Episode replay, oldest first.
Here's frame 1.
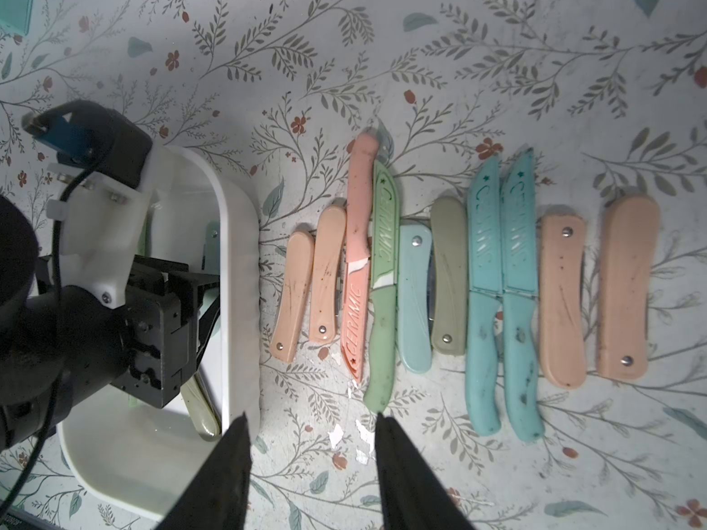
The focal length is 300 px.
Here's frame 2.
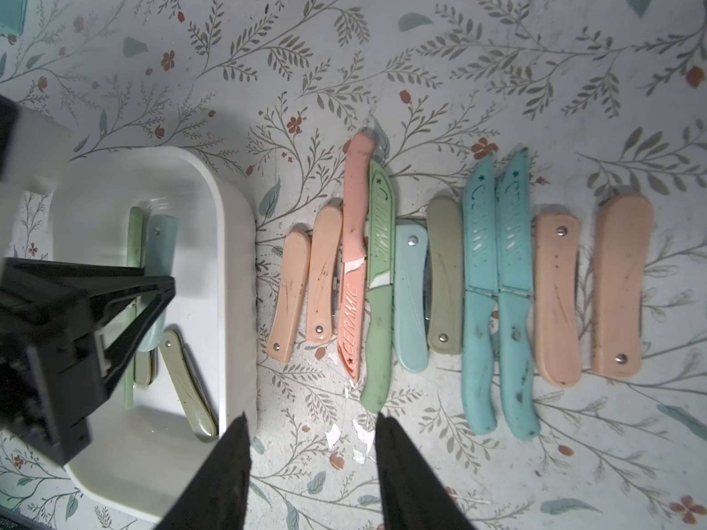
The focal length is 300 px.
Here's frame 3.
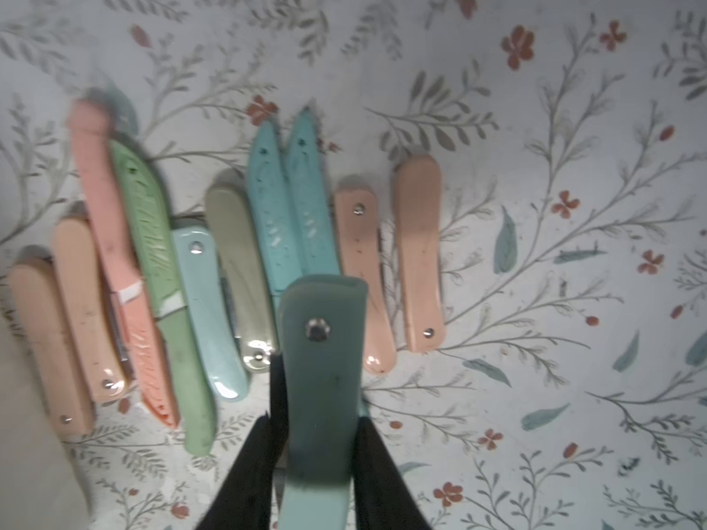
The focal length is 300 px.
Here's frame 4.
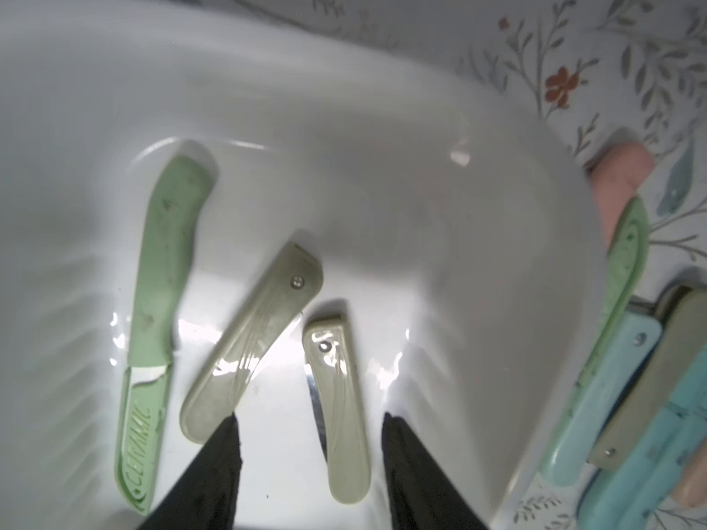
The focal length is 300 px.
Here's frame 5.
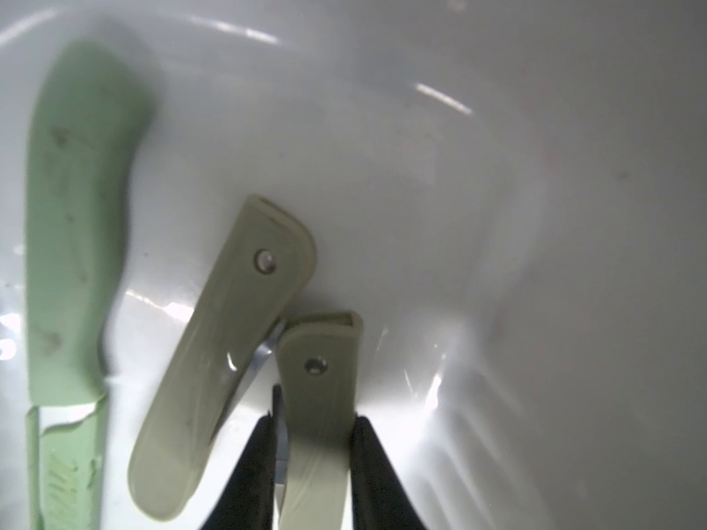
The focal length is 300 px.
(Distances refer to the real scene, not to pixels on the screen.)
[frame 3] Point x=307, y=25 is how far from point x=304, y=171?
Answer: The distance is about 0.06 m.
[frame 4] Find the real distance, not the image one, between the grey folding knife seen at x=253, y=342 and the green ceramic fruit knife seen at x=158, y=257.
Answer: My estimate is 0.05 m.
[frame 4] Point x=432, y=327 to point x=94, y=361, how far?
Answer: It's about 0.15 m.
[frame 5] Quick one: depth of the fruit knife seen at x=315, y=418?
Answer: Around 0.09 m.
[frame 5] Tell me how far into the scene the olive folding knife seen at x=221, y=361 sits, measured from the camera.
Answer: It's about 0.08 m away.
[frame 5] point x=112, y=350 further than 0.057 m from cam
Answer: yep
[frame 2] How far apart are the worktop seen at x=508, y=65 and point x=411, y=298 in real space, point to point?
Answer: My estimate is 0.15 m.
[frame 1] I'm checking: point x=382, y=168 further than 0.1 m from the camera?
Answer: yep
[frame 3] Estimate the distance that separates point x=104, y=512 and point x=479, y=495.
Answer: It's about 0.25 m.
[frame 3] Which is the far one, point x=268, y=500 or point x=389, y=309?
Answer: I'd go with point x=389, y=309.
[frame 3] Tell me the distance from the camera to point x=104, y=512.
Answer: Roughly 0.19 m.
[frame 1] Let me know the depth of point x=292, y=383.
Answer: It's 0.25 m away.
